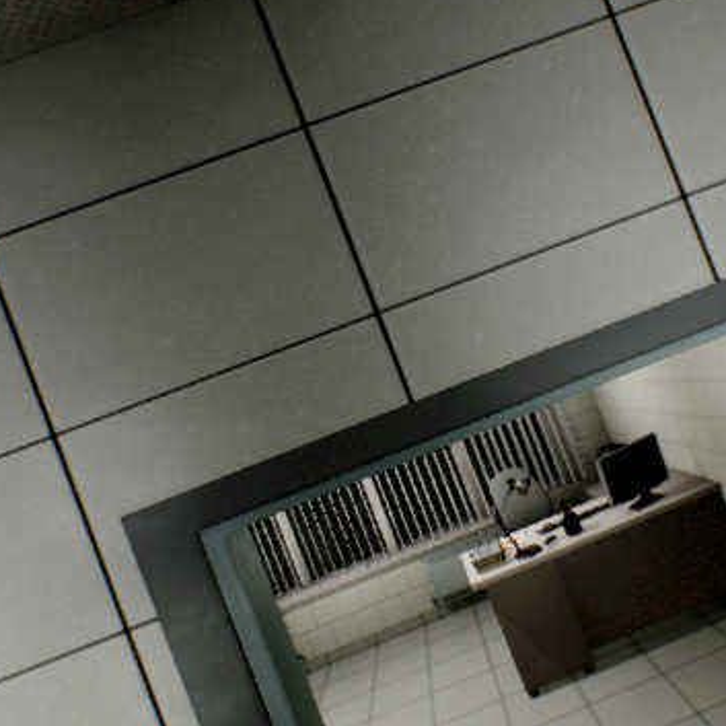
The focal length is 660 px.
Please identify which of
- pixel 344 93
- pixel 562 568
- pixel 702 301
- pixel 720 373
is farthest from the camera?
pixel 562 568

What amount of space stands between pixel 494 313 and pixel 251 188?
66cm

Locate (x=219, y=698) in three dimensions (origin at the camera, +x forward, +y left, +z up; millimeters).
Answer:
(1568, 324, -777)

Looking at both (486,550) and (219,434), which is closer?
(219,434)

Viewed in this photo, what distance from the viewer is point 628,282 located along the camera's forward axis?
156 centimetres

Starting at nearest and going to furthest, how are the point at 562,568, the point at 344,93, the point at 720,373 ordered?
1. the point at 344,93
2. the point at 720,373
3. the point at 562,568

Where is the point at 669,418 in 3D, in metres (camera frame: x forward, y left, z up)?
(4.65, -2.28, -0.41)

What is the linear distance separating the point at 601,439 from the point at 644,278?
5.25 m

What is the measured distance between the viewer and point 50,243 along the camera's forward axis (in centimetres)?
166

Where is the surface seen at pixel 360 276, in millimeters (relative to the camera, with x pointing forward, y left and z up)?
(1607, -3, 210)

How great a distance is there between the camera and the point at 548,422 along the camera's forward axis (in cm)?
657

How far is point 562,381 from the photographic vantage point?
154 cm

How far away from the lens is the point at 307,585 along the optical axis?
6700 millimetres

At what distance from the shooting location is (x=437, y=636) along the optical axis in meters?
6.02

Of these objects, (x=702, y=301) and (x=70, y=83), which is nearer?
(x=702, y=301)

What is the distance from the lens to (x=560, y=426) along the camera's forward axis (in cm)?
643

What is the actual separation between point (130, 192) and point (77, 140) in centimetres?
18

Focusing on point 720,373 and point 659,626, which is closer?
point 720,373

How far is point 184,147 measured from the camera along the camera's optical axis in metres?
1.65

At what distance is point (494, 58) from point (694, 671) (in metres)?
3.79

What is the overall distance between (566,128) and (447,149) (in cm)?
30

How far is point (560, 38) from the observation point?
1.60 meters

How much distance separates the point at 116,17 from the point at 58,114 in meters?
0.27
